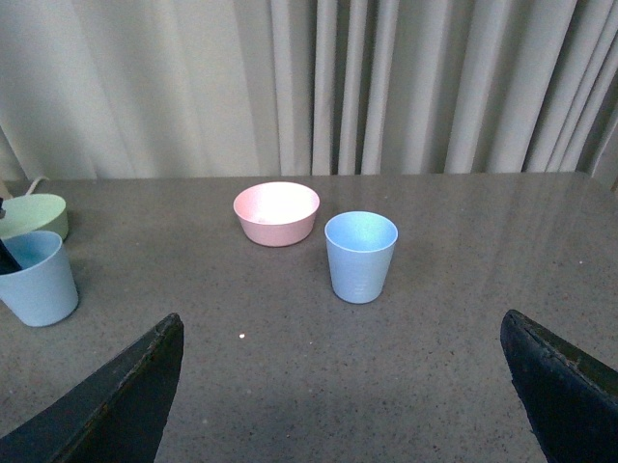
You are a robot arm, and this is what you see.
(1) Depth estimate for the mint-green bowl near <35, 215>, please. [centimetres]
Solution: approx. 56.8 centimetres
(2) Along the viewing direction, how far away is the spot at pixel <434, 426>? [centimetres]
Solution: approx. 31.0 centimetres
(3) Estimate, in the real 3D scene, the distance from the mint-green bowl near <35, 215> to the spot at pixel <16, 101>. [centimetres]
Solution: approx. 23.3 centimetres
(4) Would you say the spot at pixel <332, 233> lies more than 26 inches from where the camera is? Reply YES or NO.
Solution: NO
